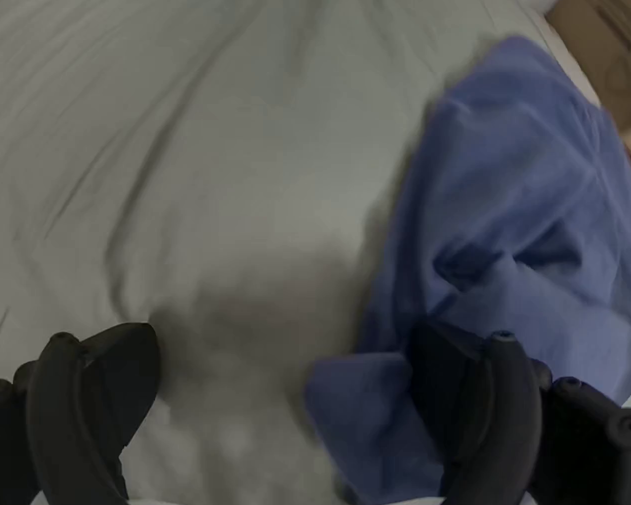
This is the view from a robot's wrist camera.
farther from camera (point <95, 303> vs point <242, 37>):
point <242, 37>
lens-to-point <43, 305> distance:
7.0 centimetres
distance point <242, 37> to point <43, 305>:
14.9 centimetres
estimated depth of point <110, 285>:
8.1 centimetres
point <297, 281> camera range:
10.3 centimetres
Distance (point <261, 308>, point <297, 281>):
1.6 centimetres
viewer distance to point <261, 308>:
9.8 centimetres
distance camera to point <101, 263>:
8.1 centimetres
